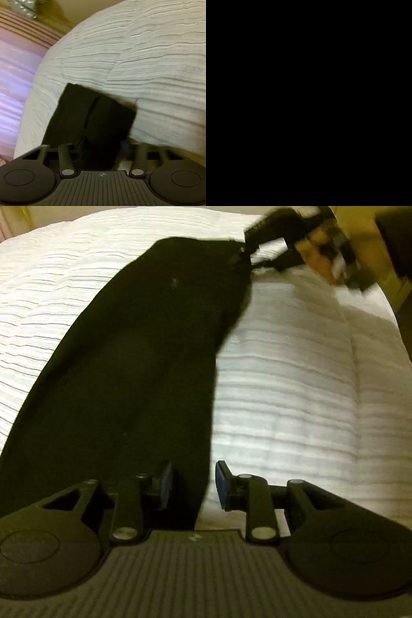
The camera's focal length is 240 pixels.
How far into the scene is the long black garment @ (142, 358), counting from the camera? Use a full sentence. The distance between the camera and the long black garment @ (142, 358) comes out to 9.0 inches.
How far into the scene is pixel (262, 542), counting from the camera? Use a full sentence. The distance between the camera and pixel (262, 542) comes out to 2.3 inches.
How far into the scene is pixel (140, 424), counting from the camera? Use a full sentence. The distance between the camera and pixel (140, 424) comes out to 7.9 inches.
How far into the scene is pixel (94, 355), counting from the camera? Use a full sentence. The distance between the camera and pixel (94, 355) comes out to 8.9 inches.
